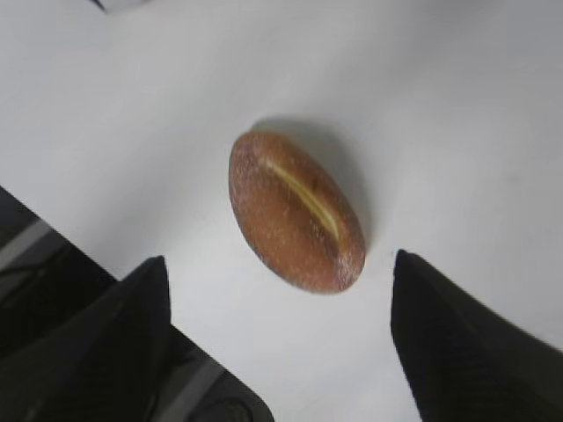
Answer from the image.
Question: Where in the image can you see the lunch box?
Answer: I can't see the lunch box here.

Question: Tell me how far into the scene the bread sits, measured from the camera.
Answer: Around 237mm.

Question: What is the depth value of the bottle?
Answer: I don't see a bottle.

Question: depth from camera for the spot at pixel 165,199
Answer: Somewhere near 312mm.

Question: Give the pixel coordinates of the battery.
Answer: I'd need a view that shows the battery, and this one doesn't.

Question: Which has the larger depth value, the spot at pixel 491,390 or the spot at pixel 138,169?
Answer: The spot at pixel 138,169 is farther.

